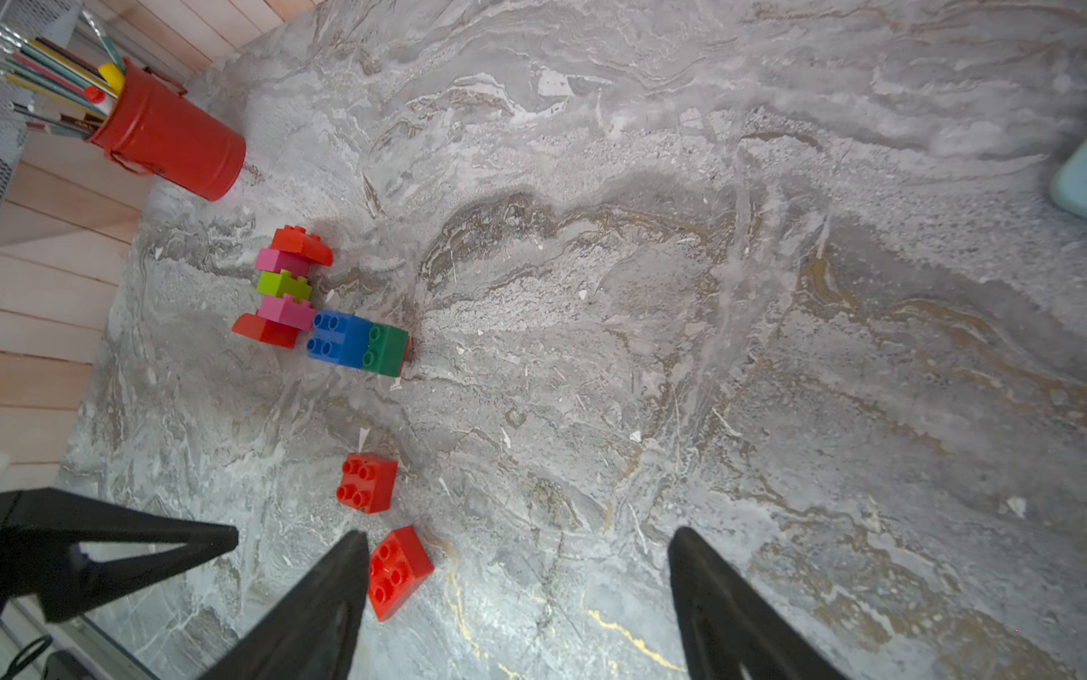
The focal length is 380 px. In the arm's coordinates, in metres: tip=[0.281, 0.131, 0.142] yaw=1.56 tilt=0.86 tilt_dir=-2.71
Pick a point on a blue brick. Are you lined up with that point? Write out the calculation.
Blue brick: pixel (337, 343)
Spot straight below the gripper: (629, 501)
Offset right in the image ≈ -0.172 m
Offset up in the image ≈ 0.086 m
Image right, in the arm's axes = (cos(yaw), sin(yaw)) = (cos(1.56), sin(1.56)) = (0.011, 1.000)
Image up, in the arm's axes = (-sin(yaw), cos(yaw)) = (-1.000, 0.011)
Move = offset right × image right + offset up × image up = -0.172 × (0.011, 1.000) + 0.086 × (-1.000, 0.011) = (-0.088, -0.171) m
Goal = tip + move = (0.281, 0.131) + (-0.088, -0.171) = (0.193, -0.040) m
Distance to move = √((-0.088)² + (-0.171)²) = 0.192 m
Lined up (within 0.02 m)? 0.192 ≥ 0.02, so no
